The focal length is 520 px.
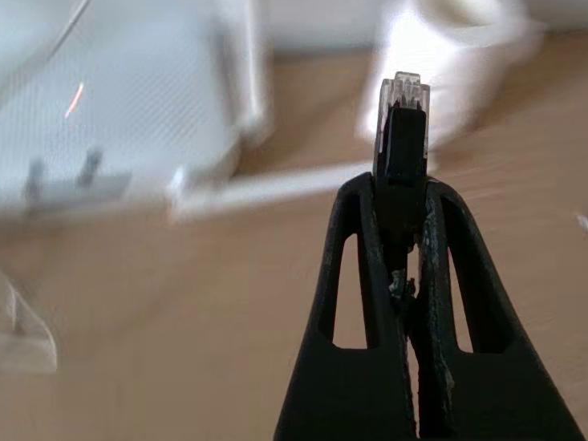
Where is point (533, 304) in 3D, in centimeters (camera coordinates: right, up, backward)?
(16.2, -5.7, -32.9)

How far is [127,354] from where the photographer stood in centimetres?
32.6

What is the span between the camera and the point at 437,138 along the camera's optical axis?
1.268 feet

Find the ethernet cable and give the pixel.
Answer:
[403,129]

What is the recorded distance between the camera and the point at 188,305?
0.341 meters

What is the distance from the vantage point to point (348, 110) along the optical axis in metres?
0.414

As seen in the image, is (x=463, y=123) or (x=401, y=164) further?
(x=463, y=123)

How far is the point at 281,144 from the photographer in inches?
15.76

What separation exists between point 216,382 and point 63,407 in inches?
3.47

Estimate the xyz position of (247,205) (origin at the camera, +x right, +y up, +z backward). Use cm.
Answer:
(-3.2, 1.1, -37.4)

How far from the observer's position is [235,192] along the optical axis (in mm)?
364

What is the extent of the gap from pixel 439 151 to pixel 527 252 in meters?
0.103

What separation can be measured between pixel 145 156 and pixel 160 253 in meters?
0.066

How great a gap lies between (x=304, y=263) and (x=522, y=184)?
18.0 cm

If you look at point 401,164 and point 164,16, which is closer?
point 401,164

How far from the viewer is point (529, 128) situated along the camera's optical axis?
1.327 feet

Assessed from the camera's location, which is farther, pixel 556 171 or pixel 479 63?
pixel 556 171

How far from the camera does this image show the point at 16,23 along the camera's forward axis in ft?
1.152
